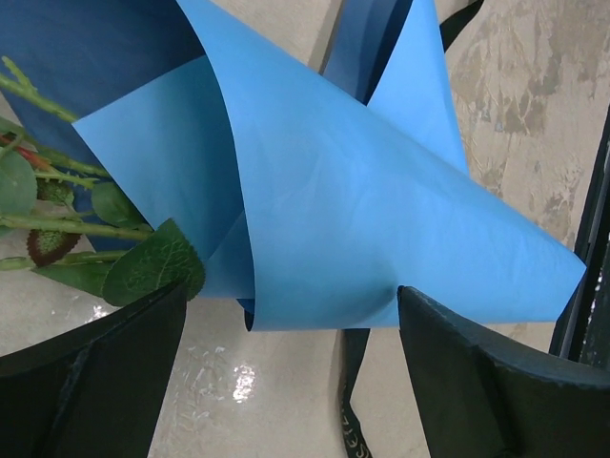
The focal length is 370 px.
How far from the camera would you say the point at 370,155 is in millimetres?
140

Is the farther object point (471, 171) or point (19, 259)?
point (471, 171)

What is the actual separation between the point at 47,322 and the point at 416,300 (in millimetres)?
178

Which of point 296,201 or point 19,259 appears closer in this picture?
point 296,201

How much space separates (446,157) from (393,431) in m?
0.20

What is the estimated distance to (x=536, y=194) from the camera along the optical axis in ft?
1.01

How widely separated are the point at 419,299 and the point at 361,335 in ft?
0.45

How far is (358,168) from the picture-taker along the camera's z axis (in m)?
0.14

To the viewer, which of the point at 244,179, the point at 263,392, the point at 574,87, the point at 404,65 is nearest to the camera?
the point at 244,179

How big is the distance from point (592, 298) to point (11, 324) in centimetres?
44.4

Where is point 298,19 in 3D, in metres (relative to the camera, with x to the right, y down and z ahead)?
(-0.007, -0.126, 0.218)

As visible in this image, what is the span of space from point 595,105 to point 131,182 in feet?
1.25

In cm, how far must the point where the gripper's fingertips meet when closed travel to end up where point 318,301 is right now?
1.3

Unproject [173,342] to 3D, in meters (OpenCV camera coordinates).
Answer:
(-0.050, 0.040, 0.135)

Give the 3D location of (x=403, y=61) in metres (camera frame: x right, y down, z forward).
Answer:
(0.053, -0.097, 0.210)

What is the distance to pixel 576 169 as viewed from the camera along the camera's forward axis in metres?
0.33

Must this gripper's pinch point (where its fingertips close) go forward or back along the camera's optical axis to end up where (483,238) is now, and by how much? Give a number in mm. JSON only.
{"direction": "forward", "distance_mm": 44}

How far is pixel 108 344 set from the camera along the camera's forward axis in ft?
0.29

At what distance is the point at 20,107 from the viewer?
16.6 cm

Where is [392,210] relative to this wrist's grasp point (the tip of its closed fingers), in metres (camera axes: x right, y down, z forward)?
(0.040, -0.033, 0.000)

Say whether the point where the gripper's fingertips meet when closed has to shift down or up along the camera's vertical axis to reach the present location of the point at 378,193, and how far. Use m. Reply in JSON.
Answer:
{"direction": "up", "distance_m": 0.039}

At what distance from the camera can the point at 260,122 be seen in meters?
0.11

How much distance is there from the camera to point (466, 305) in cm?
19.3

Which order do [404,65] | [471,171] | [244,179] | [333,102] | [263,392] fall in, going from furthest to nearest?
[471,171]
[263,392]
[404,65]
[333,102]
[244,179]

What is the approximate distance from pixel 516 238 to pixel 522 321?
0.07 metres

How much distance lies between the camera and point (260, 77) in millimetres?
115

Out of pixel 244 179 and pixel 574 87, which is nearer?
pixel 244 179
